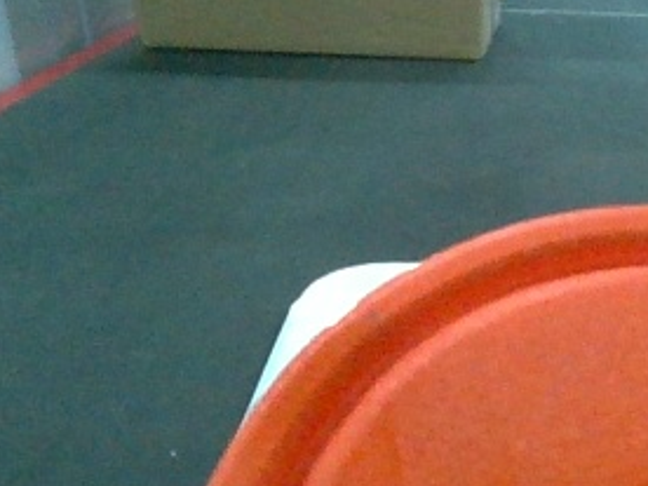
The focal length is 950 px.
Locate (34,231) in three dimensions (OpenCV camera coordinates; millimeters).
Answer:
(-222, -6, 791)

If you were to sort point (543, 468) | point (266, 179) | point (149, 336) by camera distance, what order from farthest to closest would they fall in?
point (266, 179)
point (149, 336)
point (543, 468)

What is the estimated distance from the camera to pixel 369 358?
0.08 meters

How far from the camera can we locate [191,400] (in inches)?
21.31

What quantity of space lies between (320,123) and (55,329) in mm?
462

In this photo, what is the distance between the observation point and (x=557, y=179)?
2.759 feet

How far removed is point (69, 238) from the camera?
772mm

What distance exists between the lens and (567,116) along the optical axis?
1.02 metres

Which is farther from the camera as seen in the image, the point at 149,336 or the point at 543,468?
the point at 149,336

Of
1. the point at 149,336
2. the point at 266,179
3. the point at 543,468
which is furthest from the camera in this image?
the point at 266,179

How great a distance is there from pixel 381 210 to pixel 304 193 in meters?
0.08

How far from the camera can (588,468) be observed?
0.239 ft

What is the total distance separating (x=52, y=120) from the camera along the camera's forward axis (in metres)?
1.07

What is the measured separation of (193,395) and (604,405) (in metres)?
0.49

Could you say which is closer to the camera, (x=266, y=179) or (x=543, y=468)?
(x=543, y=468)

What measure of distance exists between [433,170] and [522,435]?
0.81 meters

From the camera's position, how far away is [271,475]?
0.08 metres

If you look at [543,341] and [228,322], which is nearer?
[543,341]

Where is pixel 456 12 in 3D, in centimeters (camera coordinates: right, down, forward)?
(16.9, -29.0, 123.6)

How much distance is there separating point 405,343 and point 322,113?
984mm

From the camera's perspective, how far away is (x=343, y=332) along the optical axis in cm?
8.1

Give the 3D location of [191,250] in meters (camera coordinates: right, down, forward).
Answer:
(-0.097, 0.007, 0.740)

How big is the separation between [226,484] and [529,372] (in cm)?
2.6
